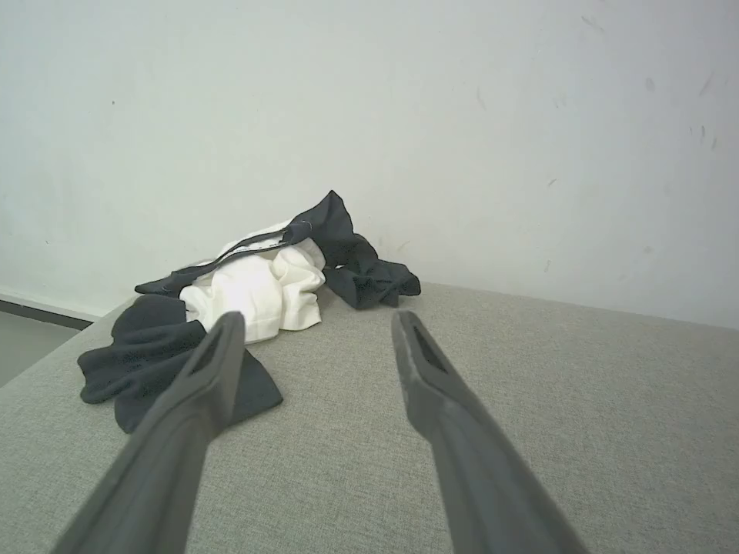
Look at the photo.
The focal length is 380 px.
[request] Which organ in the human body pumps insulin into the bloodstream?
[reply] The pancreas
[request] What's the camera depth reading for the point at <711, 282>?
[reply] 0.578 m
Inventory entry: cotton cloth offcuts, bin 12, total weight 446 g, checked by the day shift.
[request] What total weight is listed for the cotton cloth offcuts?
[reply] 446 g
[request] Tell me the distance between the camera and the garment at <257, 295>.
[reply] 0.361 m
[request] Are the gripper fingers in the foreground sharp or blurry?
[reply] Somewhat blurry
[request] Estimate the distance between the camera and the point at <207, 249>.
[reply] 0.752 m
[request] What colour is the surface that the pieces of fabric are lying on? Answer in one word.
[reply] Grey
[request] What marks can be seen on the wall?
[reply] The wall has a few small scuffs and scratches, mostly towards the right side.
